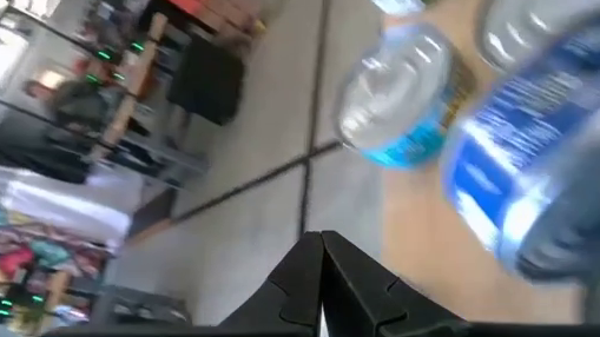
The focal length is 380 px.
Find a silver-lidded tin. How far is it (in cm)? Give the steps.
Location: (406, 91)
Edge pixels: (368, 158), (438, 31)
Apparent span = sqrt((438 - 368)^2 + (158 - 31)^2) = 145 px
Physical span: about 7.9 cm
Distance from the camera = focal length * physical span / apparent span = 380 * 7.9 / 145 = 20.7 cm
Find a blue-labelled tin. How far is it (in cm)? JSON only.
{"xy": [554, 157], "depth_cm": 9.9}
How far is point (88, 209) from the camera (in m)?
4.508
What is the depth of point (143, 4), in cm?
371.5
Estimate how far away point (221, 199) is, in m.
2.960
